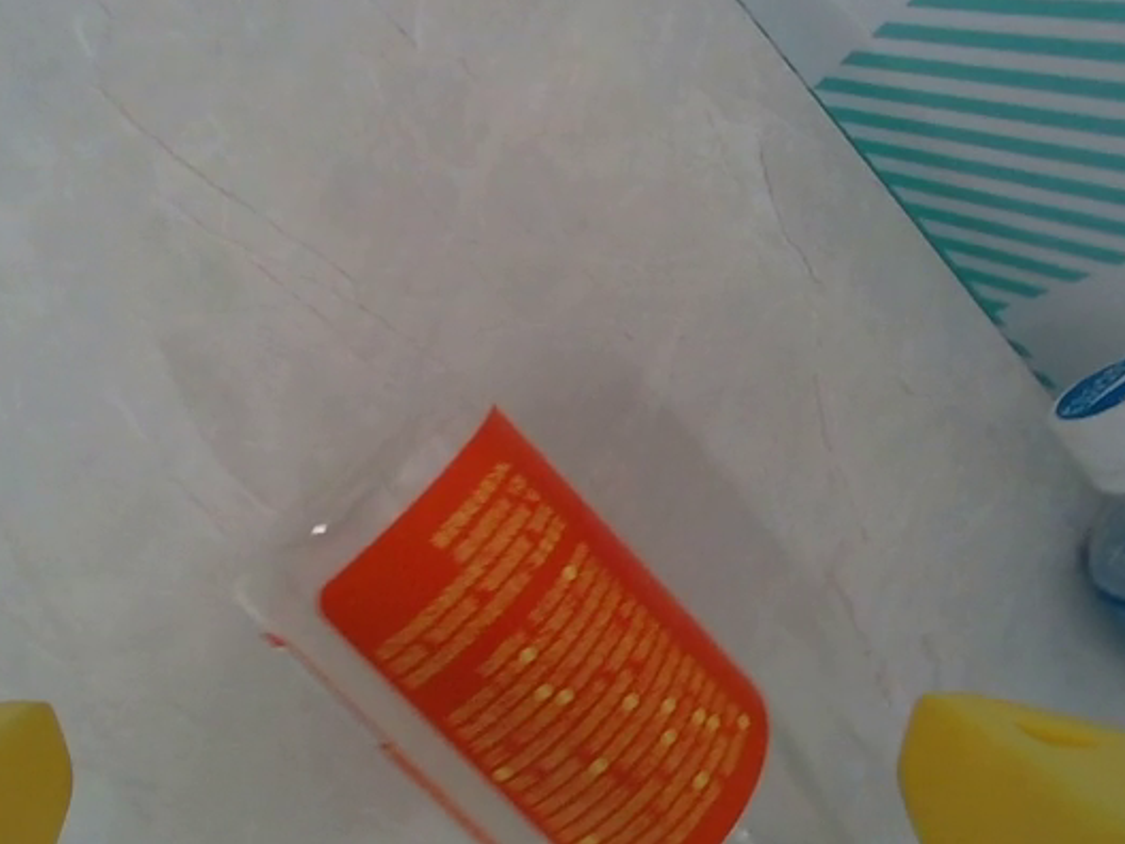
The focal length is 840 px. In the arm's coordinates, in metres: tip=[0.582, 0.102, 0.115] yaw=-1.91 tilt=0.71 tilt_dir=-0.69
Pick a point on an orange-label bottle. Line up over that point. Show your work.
Orange-label bottle: at (544, 693)
Going straight down, the gripper lands at: (414, 705)
Error right in the picture ~ 0.019 m
Error up in the picture ~ 0.001 m
Picture right, in the arm's axes = (cos(yaw), sin(yaw)) = (cos(-1.91), sin(-1.91)) = (-0.333, -0.943)
Picture up, in the arm's axes = (-sin(yaw), cos(yaw)) = (0.943, -0.333)
Move = error right * picture right + error up * picture up = 0.019 * (-0.333, -0.943) + 0.001 * (0.943, -0.333) = (-0.005, -0.018) m
New position = tip + move = (0.582, 0.102) + (-0.005, -0.018) = (0.577, 0.084) m
Distance to move = sqrt((-0.005)**2 + (-0.018)**2) = 0.019 m
Lined up before the move (within 0.02 m)? 0.019 < 0.02, so yes
